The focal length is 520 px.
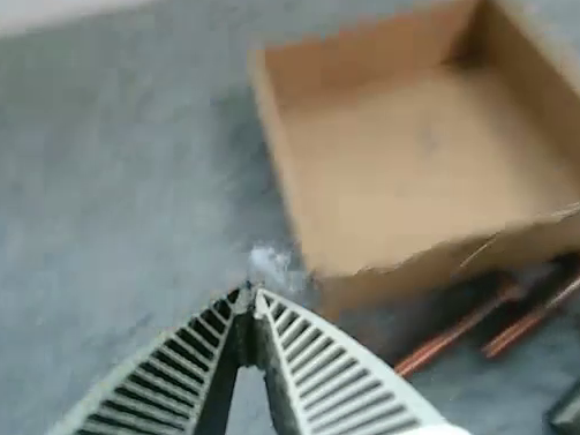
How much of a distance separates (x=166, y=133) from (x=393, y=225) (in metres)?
0.168

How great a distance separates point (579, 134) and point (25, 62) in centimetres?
40.2

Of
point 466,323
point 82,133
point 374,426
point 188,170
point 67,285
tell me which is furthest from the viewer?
point 82,133

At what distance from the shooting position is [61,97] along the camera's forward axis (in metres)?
0.390

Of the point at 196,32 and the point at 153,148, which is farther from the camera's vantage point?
the point at 196,32

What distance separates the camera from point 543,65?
0.900 feet

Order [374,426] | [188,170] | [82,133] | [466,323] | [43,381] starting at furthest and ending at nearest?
[82,133] > [188,170] > [43,381] > [466,323] > [374,426]

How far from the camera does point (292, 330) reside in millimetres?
110

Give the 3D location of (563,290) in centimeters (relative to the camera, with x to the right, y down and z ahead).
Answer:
(12.4, 3.3, 23.8)

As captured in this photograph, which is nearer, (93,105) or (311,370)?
(311,370)

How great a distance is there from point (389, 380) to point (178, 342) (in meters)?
0.042

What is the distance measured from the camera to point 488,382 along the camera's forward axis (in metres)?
0.229

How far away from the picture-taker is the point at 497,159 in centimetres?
29.1

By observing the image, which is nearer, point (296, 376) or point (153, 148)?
point (296, 376)

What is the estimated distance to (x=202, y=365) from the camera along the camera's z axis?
0.102 m

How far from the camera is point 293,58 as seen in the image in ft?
1.059

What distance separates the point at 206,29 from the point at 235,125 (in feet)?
0.369

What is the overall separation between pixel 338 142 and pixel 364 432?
24.8 cm

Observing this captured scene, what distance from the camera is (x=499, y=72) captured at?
32.1 centimetres

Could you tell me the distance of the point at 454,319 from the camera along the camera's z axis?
0.809ft

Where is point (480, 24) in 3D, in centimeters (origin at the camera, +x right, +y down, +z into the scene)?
(11.8, -12.0, 32.5)

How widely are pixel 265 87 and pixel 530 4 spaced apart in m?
0.211

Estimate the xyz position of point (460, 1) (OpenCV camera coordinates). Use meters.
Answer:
(0.101, -0.128, 0.311)
